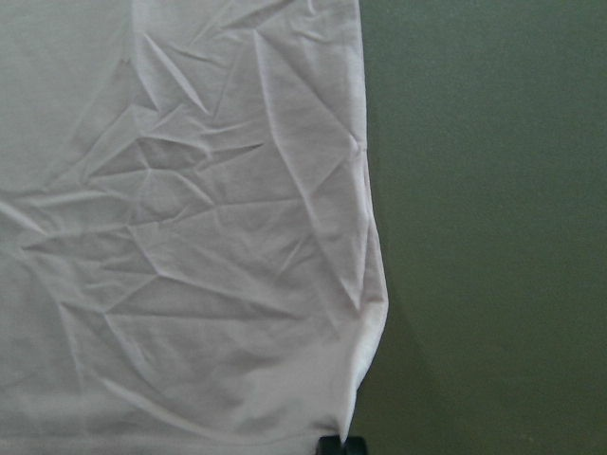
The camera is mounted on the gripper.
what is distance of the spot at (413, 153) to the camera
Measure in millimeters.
About 195 mm
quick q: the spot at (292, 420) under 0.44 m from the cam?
Yes
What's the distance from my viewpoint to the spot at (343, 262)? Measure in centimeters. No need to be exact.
About 19 cm
